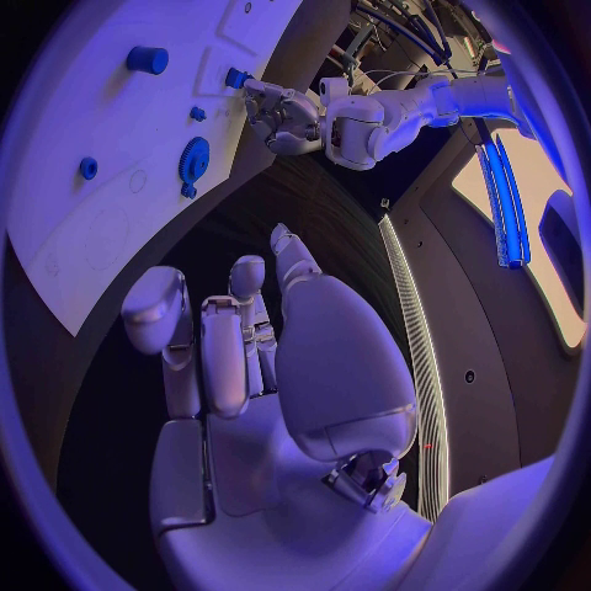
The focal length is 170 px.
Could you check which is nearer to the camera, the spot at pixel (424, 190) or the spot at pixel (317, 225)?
the spot at pixel (317, 225)
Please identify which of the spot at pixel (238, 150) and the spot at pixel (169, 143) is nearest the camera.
the spot at pixel (169, 143)
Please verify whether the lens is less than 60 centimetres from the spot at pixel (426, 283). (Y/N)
N
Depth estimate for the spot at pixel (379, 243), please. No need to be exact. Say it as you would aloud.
two hundred twenty centimetres
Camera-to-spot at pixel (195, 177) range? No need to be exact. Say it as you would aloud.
twenty-one centimetres
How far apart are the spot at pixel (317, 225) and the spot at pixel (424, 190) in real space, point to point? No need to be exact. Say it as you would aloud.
two hundred ten centimetres
